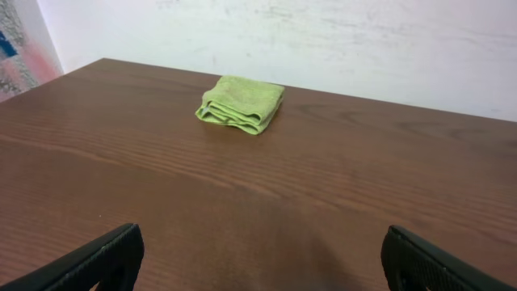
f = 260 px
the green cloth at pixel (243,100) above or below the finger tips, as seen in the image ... above
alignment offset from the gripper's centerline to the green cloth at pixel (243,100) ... 3.1 centimetres to the left, 6.2 centimetres down
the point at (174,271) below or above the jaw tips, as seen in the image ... below
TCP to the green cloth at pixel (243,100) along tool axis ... 38.6 centimetres
